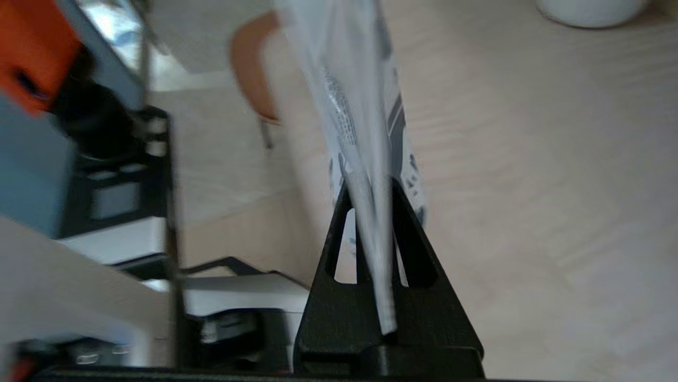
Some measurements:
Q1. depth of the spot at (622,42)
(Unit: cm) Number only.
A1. 29.8

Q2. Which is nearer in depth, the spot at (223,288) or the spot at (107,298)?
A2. spot at (107,298)

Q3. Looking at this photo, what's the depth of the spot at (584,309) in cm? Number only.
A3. 18.6

